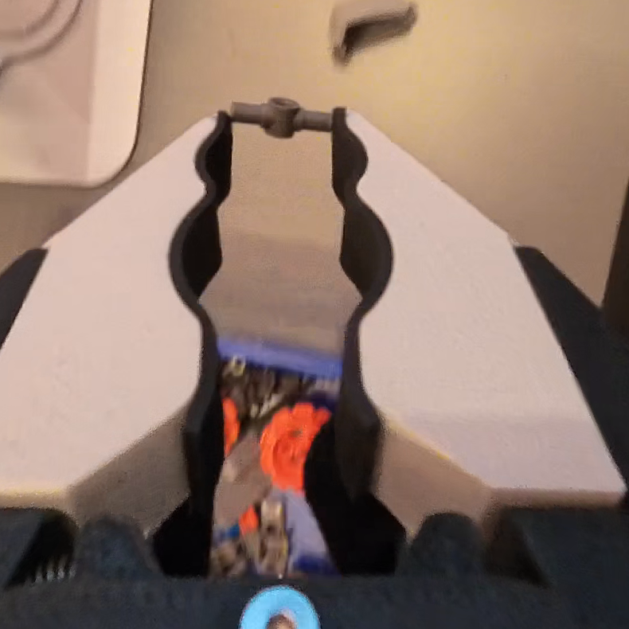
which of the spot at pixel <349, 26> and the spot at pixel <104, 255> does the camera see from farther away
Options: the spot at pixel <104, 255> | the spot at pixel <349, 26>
the spot at pixel <349, 26>
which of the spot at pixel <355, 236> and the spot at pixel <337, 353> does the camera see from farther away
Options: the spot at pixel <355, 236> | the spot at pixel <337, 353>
the spot at pixel <337, 353>
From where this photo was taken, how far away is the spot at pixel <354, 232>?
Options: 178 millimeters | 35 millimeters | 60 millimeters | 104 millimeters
104 millimeters
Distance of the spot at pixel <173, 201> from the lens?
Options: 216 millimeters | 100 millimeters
100 millimeters
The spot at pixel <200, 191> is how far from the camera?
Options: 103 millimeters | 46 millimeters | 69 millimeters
103 millimeters
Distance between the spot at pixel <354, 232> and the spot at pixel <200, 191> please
26 millimeters
